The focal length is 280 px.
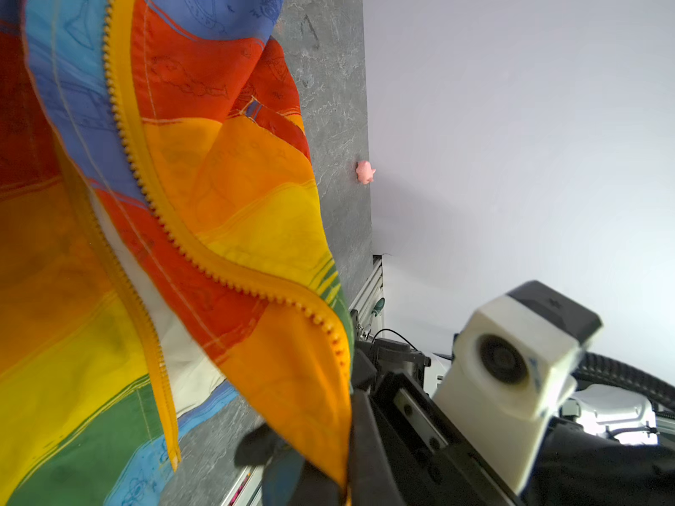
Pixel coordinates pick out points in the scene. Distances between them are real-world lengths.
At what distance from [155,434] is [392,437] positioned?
6.26 inches

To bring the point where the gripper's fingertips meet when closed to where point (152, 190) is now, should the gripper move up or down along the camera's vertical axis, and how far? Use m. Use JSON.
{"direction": "up", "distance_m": 0.075}

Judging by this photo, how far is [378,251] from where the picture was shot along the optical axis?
74.4 cm

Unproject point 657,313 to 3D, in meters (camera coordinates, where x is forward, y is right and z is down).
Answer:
(0.579, 0.649, 0.115)

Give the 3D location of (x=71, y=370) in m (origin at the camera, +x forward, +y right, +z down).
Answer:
(0.136, -0.126, 0.052)

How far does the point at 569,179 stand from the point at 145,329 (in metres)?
0.70

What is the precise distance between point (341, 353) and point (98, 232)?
14.2 cm

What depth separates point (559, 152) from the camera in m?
0.54

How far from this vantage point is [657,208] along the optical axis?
51.7cm

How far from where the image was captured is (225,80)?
0.19 m

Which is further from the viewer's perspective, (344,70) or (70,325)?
(344,70)

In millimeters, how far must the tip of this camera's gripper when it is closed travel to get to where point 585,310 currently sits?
102

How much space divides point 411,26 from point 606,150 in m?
0.42

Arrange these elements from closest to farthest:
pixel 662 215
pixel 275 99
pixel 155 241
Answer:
pixel 155 241 < pixel 275 99 < pixel 662 215

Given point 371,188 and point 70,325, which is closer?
point 70,325

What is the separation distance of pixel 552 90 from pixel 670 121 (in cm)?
18.5

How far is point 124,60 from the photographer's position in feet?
0.43

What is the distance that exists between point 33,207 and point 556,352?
0.22 meters

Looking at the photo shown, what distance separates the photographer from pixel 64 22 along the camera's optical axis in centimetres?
11.4

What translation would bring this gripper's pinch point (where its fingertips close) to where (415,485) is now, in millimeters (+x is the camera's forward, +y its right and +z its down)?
(39, 37, 52)

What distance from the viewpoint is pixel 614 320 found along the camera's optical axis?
2.005 feet

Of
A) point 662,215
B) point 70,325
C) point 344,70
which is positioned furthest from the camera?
point 662,215

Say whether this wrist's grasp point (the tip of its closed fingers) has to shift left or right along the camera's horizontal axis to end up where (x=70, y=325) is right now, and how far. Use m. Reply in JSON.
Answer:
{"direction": "left", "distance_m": 0.125}

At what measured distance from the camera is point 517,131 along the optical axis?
551mm

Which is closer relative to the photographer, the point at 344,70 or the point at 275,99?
the point at 275,99

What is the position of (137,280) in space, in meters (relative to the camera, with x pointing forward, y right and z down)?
(0.160, -0.112, 0.014)

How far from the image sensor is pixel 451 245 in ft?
2.21
